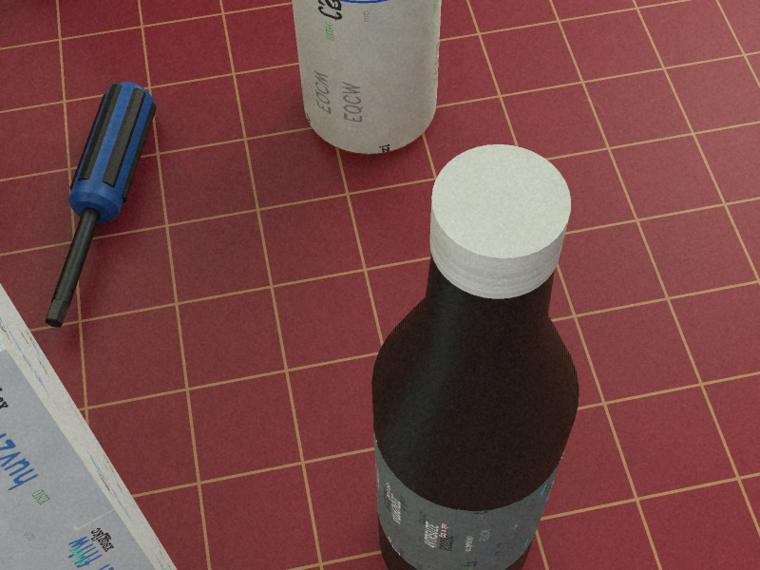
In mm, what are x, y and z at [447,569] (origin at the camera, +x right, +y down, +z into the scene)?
(23, 98, 372)

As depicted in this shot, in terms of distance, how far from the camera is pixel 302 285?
49.3 cm

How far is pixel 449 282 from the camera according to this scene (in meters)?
0.246

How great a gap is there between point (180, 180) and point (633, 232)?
0.710 ft

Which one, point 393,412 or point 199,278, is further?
point 199,278

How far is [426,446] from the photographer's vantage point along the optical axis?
296 millimetres

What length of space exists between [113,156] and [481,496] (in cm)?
27.4

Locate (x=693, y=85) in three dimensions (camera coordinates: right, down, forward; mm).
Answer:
(159, -101, 549)

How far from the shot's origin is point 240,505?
44.0cm

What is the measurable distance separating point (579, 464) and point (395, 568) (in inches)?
3.61

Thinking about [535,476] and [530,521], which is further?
[530,521]

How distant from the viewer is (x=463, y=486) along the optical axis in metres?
0.302

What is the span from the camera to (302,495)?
442 mm

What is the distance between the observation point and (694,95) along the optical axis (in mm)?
546

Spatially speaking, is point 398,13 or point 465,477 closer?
point 465,477

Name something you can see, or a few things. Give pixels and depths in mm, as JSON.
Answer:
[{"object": "screwdriver", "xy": [103, 179], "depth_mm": 495}]

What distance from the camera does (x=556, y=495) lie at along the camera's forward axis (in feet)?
1.444

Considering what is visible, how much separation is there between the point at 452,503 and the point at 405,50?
0.226 metres
